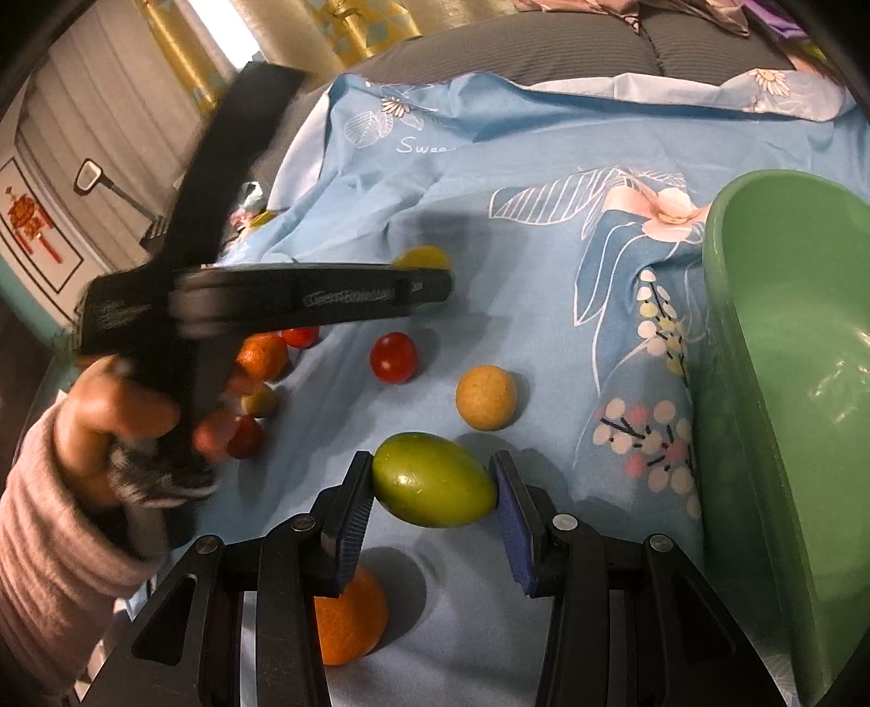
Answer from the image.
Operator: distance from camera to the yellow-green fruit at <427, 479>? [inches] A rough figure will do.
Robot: 4 in
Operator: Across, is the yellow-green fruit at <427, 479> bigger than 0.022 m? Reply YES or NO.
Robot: YES
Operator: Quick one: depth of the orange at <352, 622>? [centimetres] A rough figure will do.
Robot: 9 cm
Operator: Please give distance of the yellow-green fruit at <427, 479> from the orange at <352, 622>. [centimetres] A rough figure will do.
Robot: 6 cm
